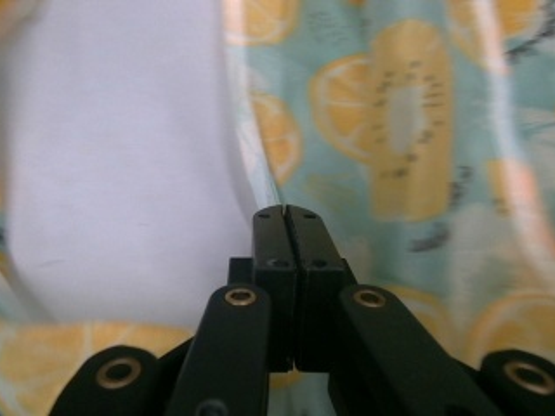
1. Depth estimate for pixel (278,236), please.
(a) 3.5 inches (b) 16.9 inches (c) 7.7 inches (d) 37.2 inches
a
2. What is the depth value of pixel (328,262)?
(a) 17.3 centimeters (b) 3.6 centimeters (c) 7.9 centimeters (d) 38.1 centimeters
c
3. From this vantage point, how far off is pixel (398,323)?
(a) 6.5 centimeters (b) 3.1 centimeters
a
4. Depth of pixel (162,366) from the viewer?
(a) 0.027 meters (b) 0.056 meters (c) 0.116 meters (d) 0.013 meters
b
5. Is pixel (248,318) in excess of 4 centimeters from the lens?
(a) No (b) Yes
b
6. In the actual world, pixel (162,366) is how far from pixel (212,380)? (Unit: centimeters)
1.1 centimeters
